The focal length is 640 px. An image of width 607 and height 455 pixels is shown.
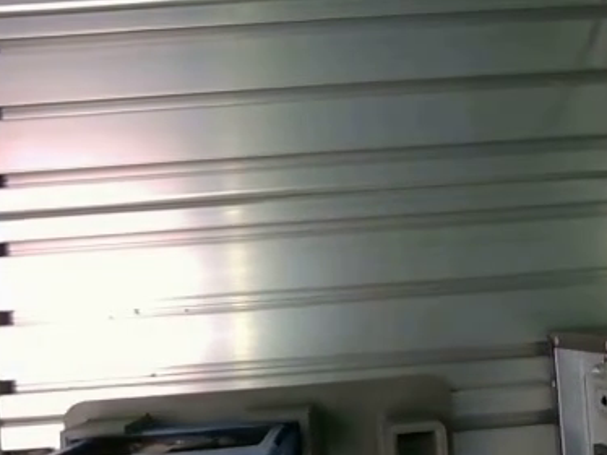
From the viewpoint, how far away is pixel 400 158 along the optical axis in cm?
37.9

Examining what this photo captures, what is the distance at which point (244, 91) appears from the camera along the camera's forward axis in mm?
391

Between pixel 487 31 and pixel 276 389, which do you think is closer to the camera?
pixel 276 389

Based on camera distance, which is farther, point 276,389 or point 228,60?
point 228,60

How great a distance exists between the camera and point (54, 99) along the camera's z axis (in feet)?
1.302

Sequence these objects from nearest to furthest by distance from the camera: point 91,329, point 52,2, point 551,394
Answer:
point 551,394 → point 91,329 → point 52,2

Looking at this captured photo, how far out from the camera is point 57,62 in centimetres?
40.0

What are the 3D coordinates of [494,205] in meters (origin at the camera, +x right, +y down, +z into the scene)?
(0.112, -0.013, 0.372)

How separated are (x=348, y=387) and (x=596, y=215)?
17.8 cm

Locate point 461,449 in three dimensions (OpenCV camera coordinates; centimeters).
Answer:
(9.1, 12.8, 35.4)

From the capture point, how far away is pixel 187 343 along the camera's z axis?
373 millimetres

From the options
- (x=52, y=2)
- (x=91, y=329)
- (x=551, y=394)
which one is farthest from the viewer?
(x=52, y=2)

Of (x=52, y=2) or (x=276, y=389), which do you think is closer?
(x=276, y=389)

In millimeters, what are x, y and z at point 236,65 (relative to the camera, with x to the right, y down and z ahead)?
(-39, -94, 393)

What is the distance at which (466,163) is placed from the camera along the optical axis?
1.235 ft

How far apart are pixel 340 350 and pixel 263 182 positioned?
0.107 metres

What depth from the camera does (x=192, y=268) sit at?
0.379 meters

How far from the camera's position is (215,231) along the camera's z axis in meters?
0.381

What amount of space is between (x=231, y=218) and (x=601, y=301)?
0.222m

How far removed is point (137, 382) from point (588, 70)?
1.060 ft

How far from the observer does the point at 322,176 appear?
0.381 meters

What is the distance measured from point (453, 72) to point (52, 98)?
0.236 metres

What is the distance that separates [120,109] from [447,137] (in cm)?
19.2
